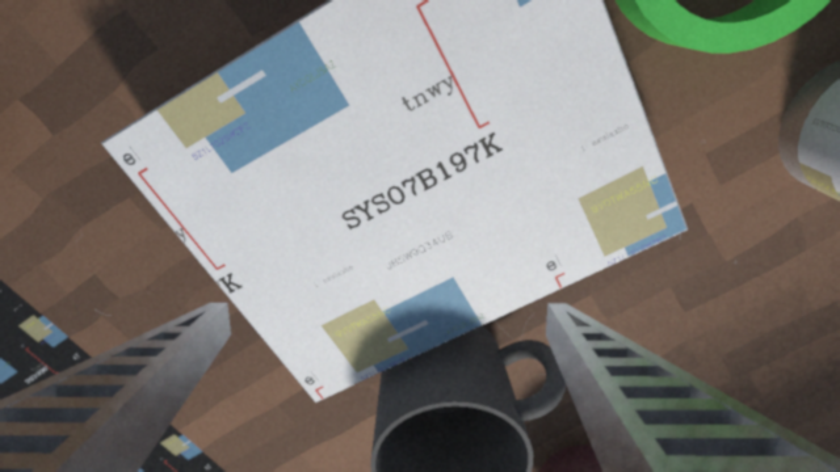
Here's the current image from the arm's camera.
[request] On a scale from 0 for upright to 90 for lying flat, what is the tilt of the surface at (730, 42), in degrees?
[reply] About 90 degrees.
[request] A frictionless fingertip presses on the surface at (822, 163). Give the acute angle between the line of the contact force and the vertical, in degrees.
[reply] About 90 degrees.
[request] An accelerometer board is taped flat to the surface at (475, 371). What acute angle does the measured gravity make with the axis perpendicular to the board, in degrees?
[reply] About 88 degrees.
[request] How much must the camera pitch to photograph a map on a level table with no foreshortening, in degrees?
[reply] About 25 degrees.
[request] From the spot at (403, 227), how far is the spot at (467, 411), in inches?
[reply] About 6 inches.
